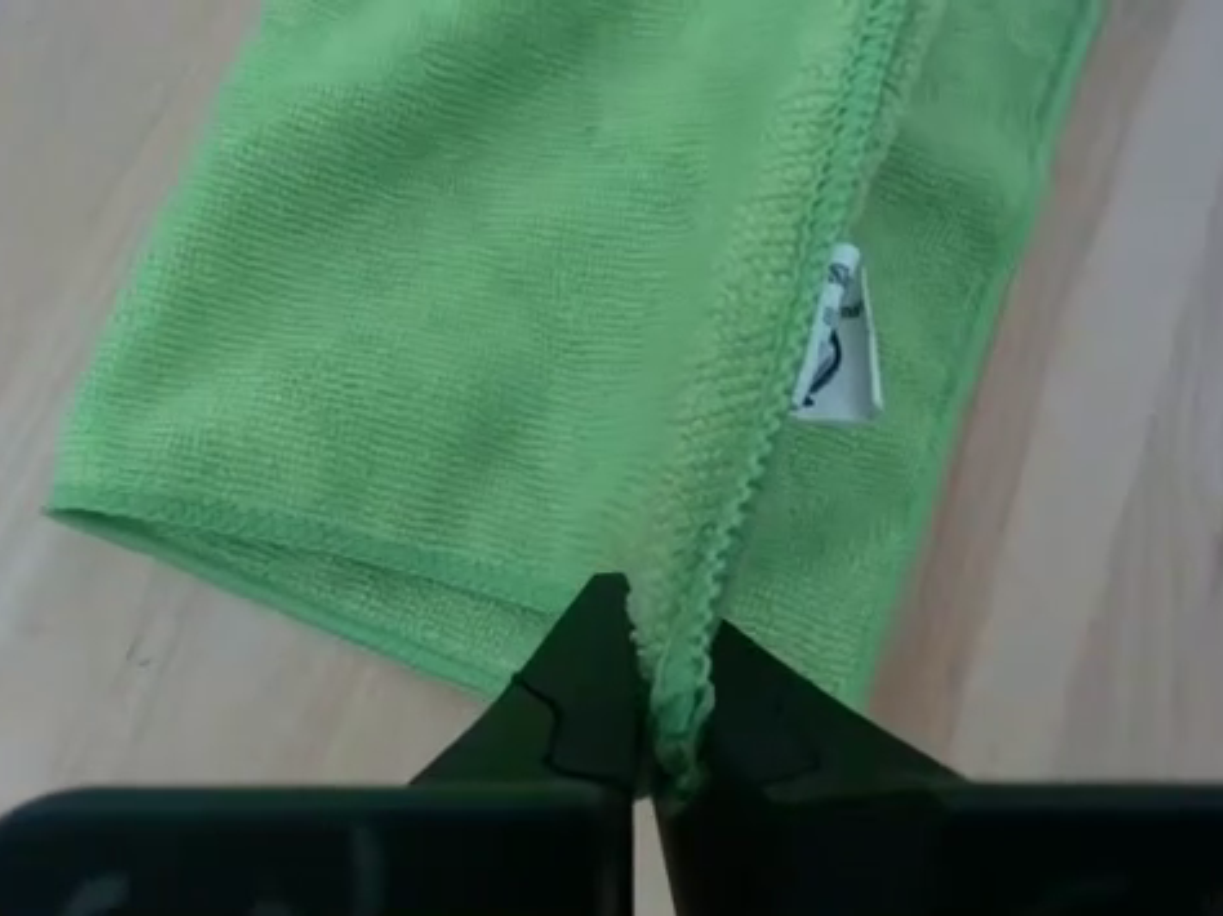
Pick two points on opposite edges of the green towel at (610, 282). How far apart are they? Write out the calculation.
Actual size ~ 16.3 cm
Edge pixels: (212, 130), (956, 415)
Size in pixels = sqrt((956 - 212)**2 + (415 - 130)**2) = 797 px
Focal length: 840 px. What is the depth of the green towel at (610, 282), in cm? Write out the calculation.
Depth = focal length * actual size / size in pixels = 840 * 16.3 / 797 = 17.2 cm
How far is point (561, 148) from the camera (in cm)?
17.5
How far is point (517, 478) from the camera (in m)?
0.163
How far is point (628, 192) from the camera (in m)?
0.170
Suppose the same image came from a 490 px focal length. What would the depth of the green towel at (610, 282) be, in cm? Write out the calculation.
Depth = focal length * actual size / size in pixels = 490 * 16.3 / 797 = 10.0 cm
